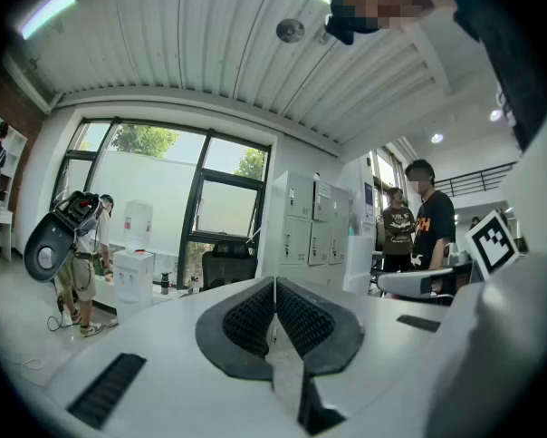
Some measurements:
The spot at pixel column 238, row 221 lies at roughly 1.90 m from the camera.
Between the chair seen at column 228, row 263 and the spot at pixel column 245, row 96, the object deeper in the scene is the spot at pixel column 245, row 96.
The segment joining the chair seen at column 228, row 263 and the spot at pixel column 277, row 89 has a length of 2.04 m.
